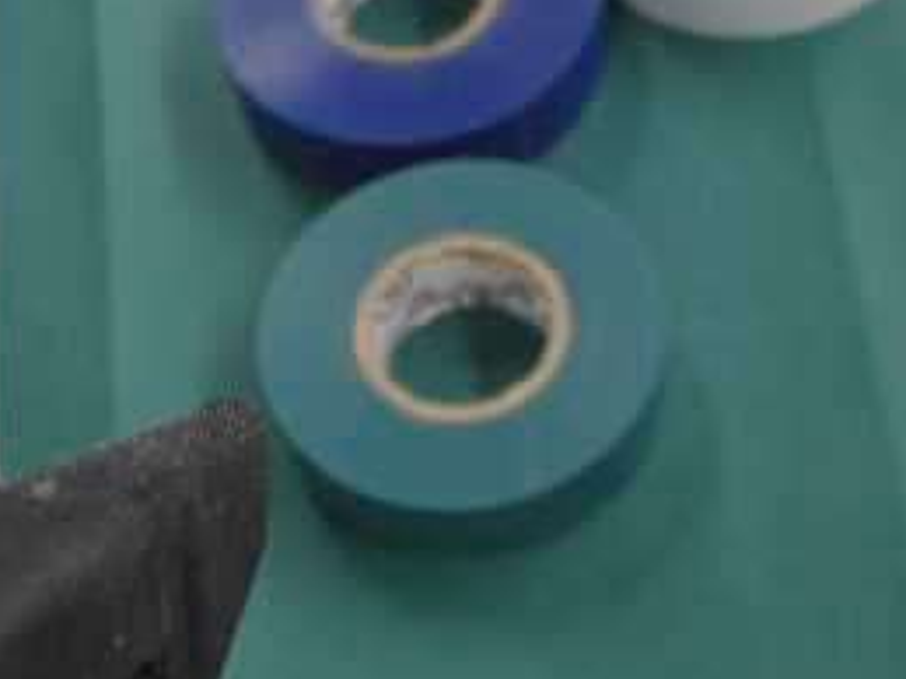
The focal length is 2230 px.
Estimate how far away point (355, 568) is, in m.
0.381
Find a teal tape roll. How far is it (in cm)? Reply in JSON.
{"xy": [446, 239], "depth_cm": 39.3}
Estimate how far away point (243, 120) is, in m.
0.429
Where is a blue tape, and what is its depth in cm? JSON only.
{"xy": [344, 110], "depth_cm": 40.7}
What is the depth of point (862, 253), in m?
0.409
